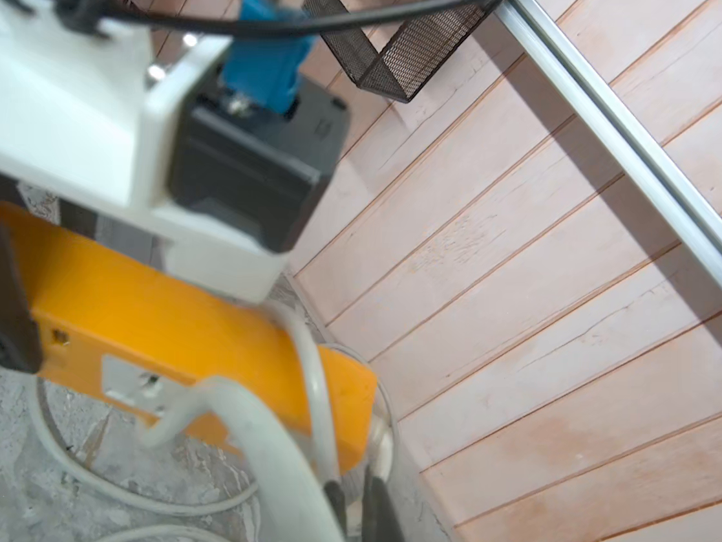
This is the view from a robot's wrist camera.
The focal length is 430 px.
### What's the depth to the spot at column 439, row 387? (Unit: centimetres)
Close to 53 centimetres.

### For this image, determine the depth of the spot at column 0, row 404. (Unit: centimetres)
Its depth is about 29 centimetres.

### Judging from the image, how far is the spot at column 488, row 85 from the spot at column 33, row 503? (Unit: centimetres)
It's about 49 centimetres.

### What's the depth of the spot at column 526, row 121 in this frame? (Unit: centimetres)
44 centimetres, roughly.

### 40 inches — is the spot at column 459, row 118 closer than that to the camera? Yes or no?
Yes

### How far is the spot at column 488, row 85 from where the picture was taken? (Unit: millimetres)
Roughly 445 millimetres from the viewpoint.

